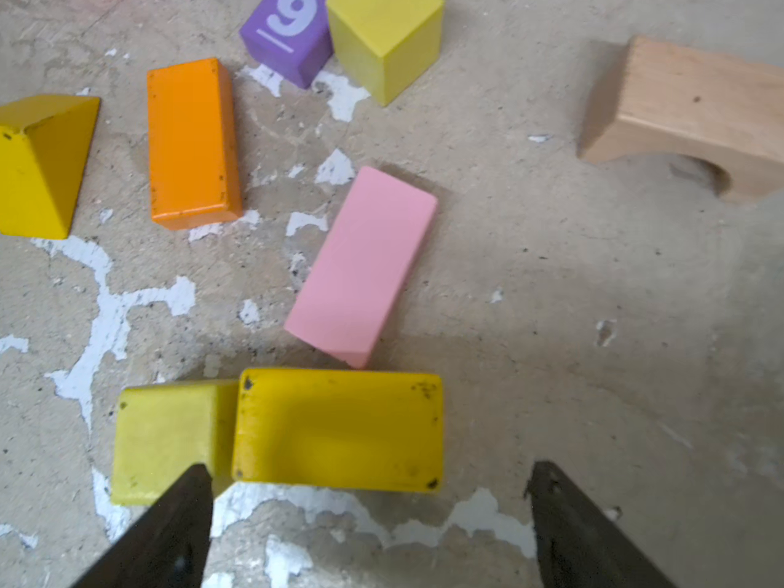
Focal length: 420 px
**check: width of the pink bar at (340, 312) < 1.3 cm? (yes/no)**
No

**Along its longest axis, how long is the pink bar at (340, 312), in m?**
Roughly 0.059 m

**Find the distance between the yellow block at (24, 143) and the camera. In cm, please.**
Roughly 14.2 cm

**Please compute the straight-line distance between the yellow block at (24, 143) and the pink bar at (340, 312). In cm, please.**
Roughly 12.1 cm

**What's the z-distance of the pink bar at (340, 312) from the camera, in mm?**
Roughly 136 mm

